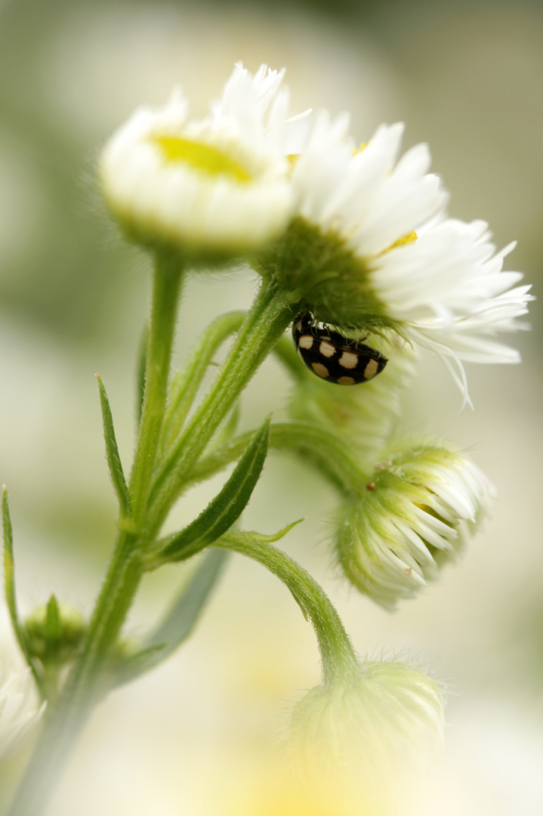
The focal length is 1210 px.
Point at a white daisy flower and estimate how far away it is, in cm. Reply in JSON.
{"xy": [393, 248], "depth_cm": 5.3}
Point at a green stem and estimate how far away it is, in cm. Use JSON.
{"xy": [155, 376], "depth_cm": 5.2}
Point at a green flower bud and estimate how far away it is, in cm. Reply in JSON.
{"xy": [409, 520], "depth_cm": 5.9}
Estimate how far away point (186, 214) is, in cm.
4.4
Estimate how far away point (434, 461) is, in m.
0.062
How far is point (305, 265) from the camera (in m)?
0.053
